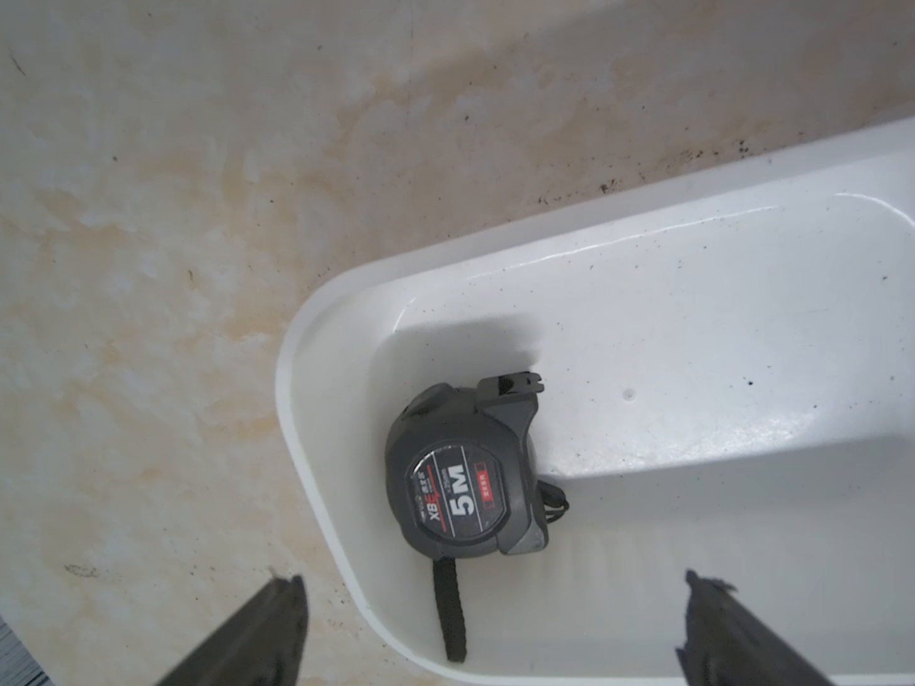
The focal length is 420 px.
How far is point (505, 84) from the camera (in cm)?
15.5
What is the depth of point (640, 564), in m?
0.20
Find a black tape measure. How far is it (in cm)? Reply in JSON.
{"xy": [469, 498], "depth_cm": 16.9}
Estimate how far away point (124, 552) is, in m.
0.29
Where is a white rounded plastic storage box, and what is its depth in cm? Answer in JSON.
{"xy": [788, 325], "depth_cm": 16.6}
